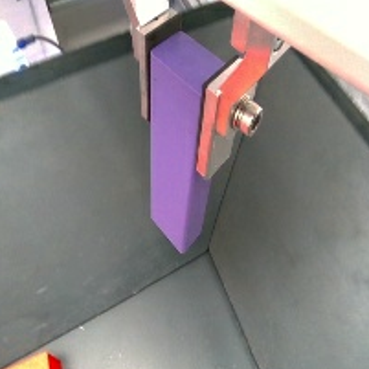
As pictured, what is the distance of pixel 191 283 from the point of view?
379 millimetres

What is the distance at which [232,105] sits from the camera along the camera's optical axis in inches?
4.55

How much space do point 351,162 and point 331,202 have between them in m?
0.036

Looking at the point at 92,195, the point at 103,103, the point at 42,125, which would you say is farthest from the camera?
the point at 92,195

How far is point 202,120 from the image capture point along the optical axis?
0.132 metres

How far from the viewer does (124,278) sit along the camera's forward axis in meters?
0.349

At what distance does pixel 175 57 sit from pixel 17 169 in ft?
0.726

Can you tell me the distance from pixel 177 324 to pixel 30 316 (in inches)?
6.79

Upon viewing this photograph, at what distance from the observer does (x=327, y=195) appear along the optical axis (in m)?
0.313

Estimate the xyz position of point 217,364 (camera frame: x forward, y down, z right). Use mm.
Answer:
(342, 161, 39)

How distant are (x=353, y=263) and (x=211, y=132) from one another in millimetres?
240

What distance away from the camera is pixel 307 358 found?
308 mm

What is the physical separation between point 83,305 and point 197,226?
0.208m

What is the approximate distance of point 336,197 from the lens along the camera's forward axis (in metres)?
0.308

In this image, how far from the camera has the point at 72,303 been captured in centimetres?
32.9

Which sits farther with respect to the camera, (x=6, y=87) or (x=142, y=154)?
(x=142, y=154)

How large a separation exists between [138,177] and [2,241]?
0.504 ft

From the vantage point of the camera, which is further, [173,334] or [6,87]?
[173,334]

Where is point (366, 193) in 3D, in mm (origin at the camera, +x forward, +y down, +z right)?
(292, 7, 178)

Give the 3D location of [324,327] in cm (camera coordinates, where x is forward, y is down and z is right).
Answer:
(30.2, 11.1, 14.3)

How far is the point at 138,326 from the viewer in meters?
0.351

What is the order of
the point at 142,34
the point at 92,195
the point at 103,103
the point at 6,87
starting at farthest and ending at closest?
1. the point at 92,195
2. the point at 103,103
3. the point at 6,87
4. the point at 142,34

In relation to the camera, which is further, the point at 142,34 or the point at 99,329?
the point at 99,329
